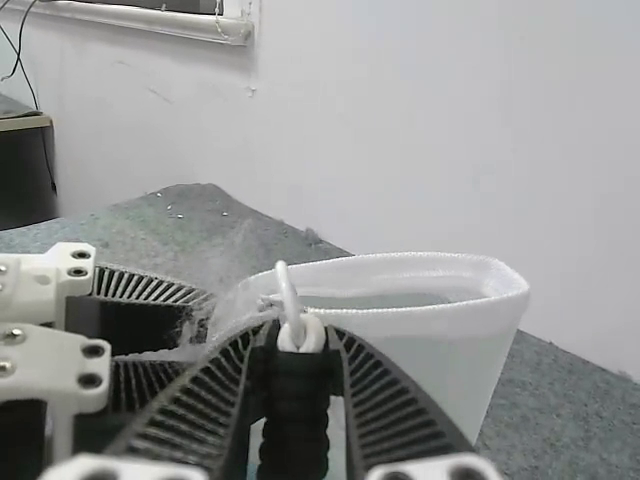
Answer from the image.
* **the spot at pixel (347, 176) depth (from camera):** 61 centimetres.
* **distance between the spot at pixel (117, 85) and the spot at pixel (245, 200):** 33 centimetres.
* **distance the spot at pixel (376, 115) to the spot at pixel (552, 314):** 31 centimetres.
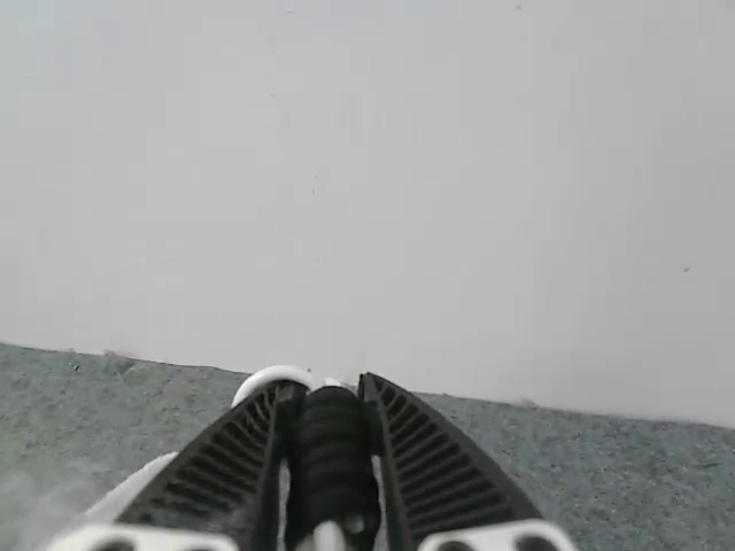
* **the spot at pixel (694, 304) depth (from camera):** 36 centimetres.
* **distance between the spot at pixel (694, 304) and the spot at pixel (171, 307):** 42 centimetres.
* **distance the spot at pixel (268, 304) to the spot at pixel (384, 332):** 10 centimetres.
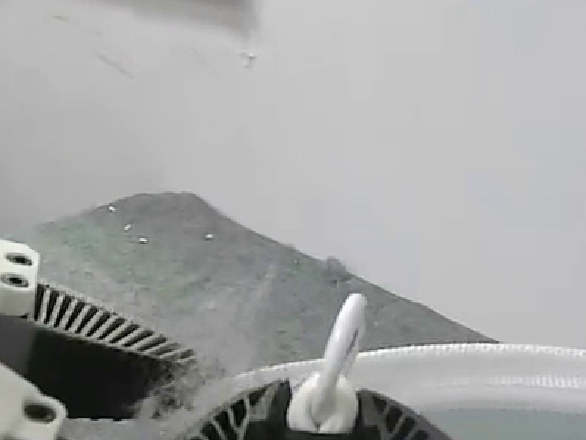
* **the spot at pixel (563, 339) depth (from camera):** 52 centimetres.
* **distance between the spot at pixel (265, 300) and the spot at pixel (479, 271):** 20 centimetres.
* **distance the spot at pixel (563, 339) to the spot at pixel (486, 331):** 7 centimetres.
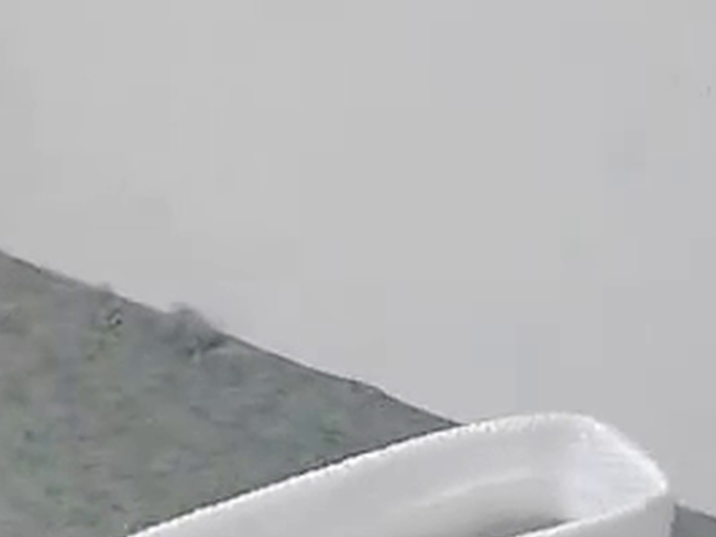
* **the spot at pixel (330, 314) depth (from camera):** 62 centimetres.
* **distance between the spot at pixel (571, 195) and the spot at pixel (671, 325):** 7 centimetres.
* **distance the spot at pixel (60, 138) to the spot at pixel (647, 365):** 33 centimetres.
